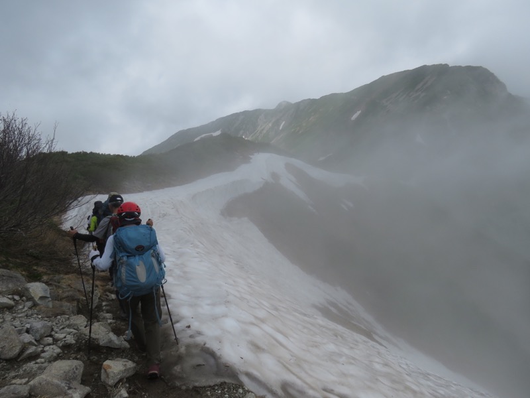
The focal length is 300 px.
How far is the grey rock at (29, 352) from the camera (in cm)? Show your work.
Edges: (18, 358), (42, 348)
Actual span ≈ 35.0 cm
Apparent span = √((42 - 18)² + (358 - 348)²) = 26 px
Distance = focal length · actual span / apparent span = 300 · 35.0 / 26 = 403.8 cm
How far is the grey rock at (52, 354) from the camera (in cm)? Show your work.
Edges: (56, 345), (45, 361)
Actual span ≈ 26.4 cm
Apparent span = √((56 - 45)² + (361 - 345)²) = 19 px
Distance = focal length · actual span / apparent span = 300 · 26.4 / 19 = 416.8 cm
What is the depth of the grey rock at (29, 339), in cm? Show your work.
Edges: (19, 333), (37, 344)
Actual span ≈ 30.7 cm
Apparent span = √((37 - 19)² + (344 - 333)²) = 21 px
Distance = focal length · actual span / apparent span = 300 · 30.7 / 21 = 438.6 cm
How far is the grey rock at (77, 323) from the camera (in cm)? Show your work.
Edges: (67, 324), (87, 324)
Actual span ≈ 32.7 cm
Apparent span = 87 - 67 = 20 px
Distance = focal length · actual span / apparent span = 300 · 32.7 / 20 = 490.5 cm
